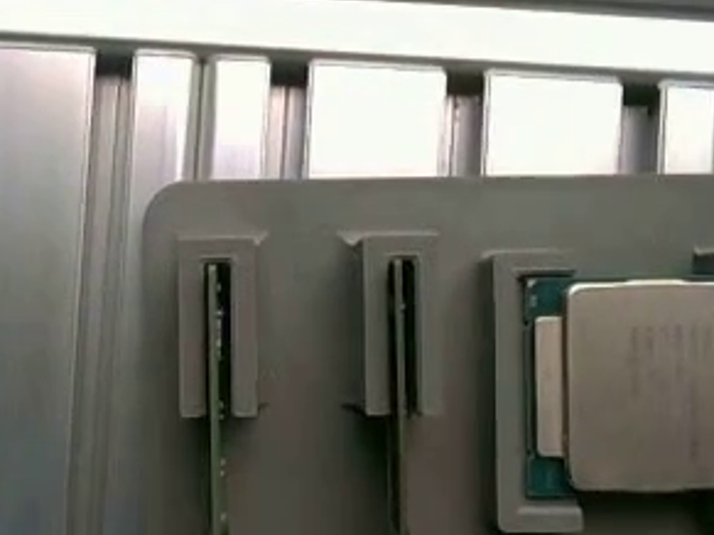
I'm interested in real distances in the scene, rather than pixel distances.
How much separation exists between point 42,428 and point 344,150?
92 mm

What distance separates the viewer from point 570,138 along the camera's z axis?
8.95 inches

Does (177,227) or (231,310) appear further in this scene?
(177,227)

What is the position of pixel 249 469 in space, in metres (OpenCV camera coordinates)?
(-0.023, 0.044, 0.206)

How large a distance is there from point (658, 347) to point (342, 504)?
7.3 cm

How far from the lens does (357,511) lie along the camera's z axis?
0.684 feet

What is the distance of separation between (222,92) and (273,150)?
18mm

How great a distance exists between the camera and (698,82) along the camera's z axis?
0.763 feet

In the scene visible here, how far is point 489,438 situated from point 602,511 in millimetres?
29

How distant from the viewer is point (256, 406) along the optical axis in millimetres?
187

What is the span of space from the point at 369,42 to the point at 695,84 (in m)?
0.07

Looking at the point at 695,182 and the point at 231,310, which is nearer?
the point at 231,310

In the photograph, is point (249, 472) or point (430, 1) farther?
point (430, 1)

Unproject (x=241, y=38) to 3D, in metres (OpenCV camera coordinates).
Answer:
(-0.026, -0.052, 0.219)

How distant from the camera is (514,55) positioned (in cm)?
22.7

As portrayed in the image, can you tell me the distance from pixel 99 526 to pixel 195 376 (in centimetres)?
4.8

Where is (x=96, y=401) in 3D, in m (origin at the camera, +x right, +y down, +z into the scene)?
(-0.058, 0.030, 0.209)

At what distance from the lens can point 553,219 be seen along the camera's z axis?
0.22 meters

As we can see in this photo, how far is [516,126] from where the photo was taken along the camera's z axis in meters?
0.23

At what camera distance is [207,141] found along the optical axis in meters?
0.22

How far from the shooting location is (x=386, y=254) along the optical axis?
0.19m
